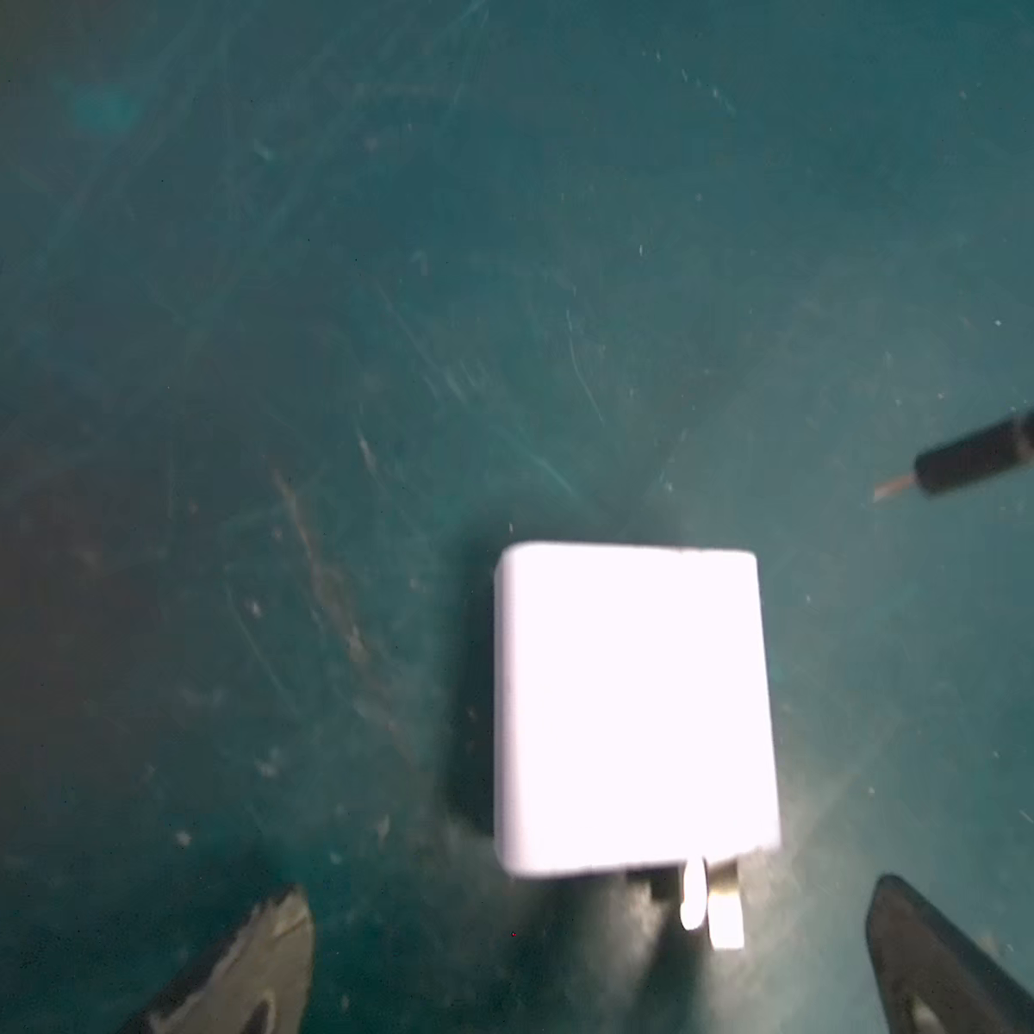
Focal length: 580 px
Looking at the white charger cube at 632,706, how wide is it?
4.8 centimeters
